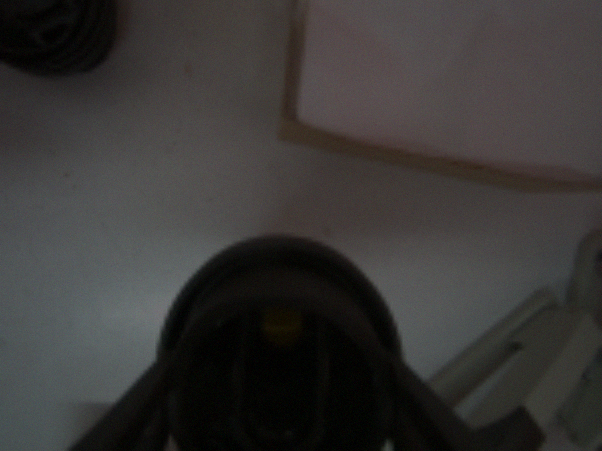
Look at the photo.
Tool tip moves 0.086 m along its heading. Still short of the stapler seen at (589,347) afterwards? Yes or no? no
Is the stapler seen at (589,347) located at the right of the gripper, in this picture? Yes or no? yes
